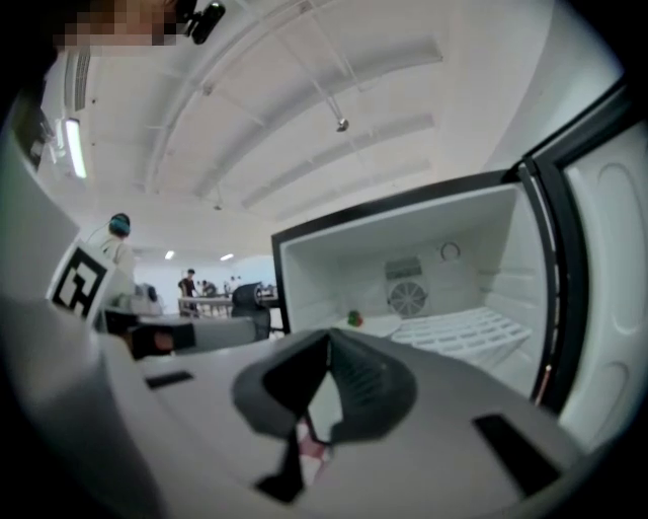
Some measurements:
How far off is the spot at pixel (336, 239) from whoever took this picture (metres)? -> Approximately 0.239 metres.
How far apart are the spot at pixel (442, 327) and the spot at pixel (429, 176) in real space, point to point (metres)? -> Approximately 4.032 metres.
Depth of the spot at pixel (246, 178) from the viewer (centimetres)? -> Approximately 320.1 centimetres.
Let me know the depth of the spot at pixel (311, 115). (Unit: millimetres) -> Approximately 2014 millimetres.
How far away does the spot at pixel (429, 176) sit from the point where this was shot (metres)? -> Approximately 2.939 metres.
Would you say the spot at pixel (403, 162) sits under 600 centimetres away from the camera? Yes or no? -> Yes.
